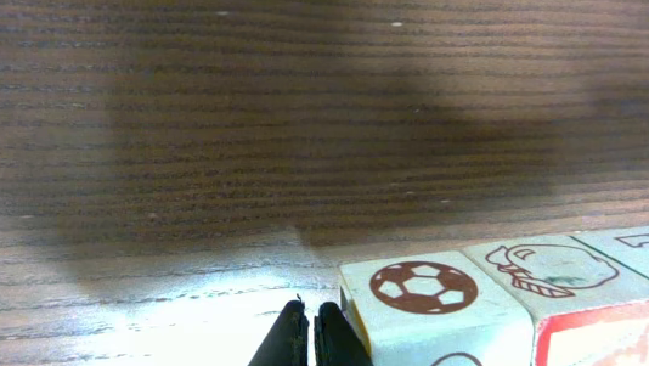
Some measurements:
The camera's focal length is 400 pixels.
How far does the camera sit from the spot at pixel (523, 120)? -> Roughly 13.6 centimetres.
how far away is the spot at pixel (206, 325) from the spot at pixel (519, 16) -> The distance is about 13.9 centimetres.
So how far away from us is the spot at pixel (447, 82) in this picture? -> 12.6 centimetres or so.
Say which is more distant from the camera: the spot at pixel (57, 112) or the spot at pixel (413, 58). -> Probably the spot at pixel (413, 58).
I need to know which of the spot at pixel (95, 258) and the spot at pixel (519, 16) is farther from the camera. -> The spot at pixel (519, 16) is deeper.
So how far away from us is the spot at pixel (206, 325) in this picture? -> The spot at pixel (206, 325) sits about 11.8 centimetres away.
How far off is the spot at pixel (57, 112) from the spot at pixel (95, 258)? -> Just about 4.0 centimetres.
